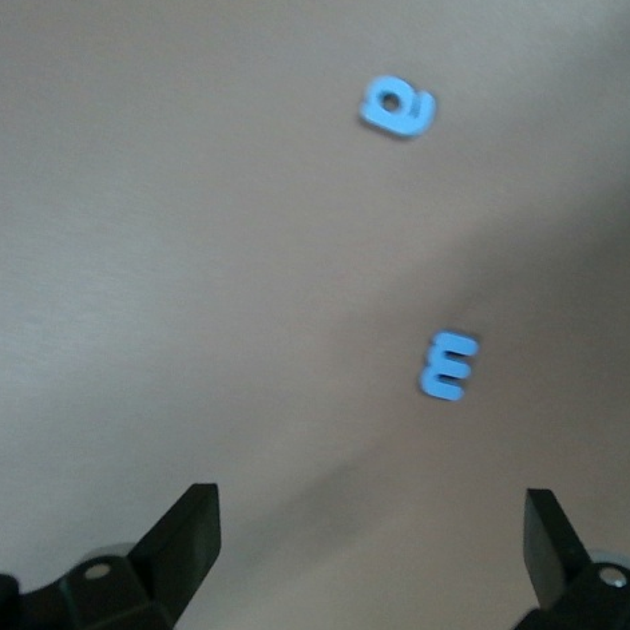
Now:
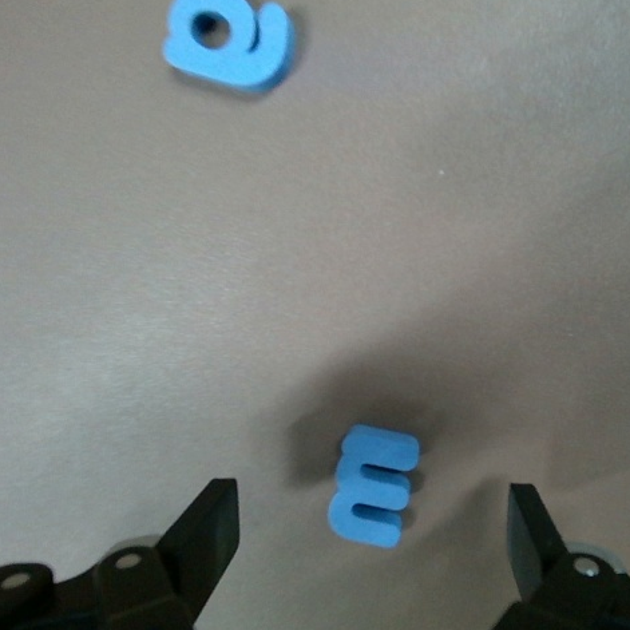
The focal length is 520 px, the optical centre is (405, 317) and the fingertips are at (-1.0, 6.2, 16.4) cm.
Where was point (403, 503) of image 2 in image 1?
[466, 374]
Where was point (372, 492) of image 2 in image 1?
[448, 367]
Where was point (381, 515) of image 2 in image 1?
[452, 381]
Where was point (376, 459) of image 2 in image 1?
[453, 348]
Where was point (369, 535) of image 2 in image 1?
[444, 393]
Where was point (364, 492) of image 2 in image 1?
[443, 367]
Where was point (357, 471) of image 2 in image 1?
[441, 355]
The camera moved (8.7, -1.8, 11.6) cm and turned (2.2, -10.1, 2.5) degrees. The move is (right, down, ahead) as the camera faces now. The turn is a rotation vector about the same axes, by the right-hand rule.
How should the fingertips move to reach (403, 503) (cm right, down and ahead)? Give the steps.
Match in image 1: (466, 374)
Lens distortion: small
With the camera's turn undone = (466, 374) rotated by (-2.2, 10.1, -2.5) degrees = (565, 392)
Parallax in x = 565 - 403 = 162 px
Pixels from centre = 565 - 405 = 160 px
Depth = (focal length * move right - pixels from centre * move ahead) / parallax = (520 * 8.7 - 160 * 11.6) / 162 = (4524 - 1856) / 162 = 2668 / 162 = 16.5 cm
Right of the camera = (x - centre x) * depth / focal length = (403 - 405) * 16.5 / 520 = -0.1 cm
Down from the camera = (y - centre y) * depth / focal length = (503 - 317) * 16.5 / 520 = 5.9 cm
Offset = (right, down, depth) - fingertips = (-0.1, 5.9, 16.5) - (-1.0, 6.2, 16.4) = (0.9, -0.3, 0.1) cm
Between the fingers? yes
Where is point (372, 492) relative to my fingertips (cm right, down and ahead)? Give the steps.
Match in image 1: (448, 367)
Lens distortion: small
With the camera's turn undone = (448, 367) rotated by (-2.2, 10.1, -2.5) degrees = (546, 385)
Parallax in x = 546 - 372 = 174 px
Pixels from centre = 546 - 405 = 141 px
Depth = (focal length * move right - pixels from centre * move ahead) / parallax = (520 * 8.7 - 141 * 11.6) / 174 = (4524 - 1635.6) / 174 = 2888.4 / 174 = 16.6 cm
Right of the camera = (x - centre x) * depth / focal length = (372 - 405) * 16.6 / 520 = -1.1 cm
Down from the camera = (y - centre y) * depth / focal length = (492 - 317) * 16.6 / 520 = 5.6 cm
Offset = (right, down, depth) - fingertips = (-1.1, 5.6, 16.6) - (-1.0, 6.2, 16.4) = (-0.1, -0.6, 0.2) cm
Between the fingers? yes
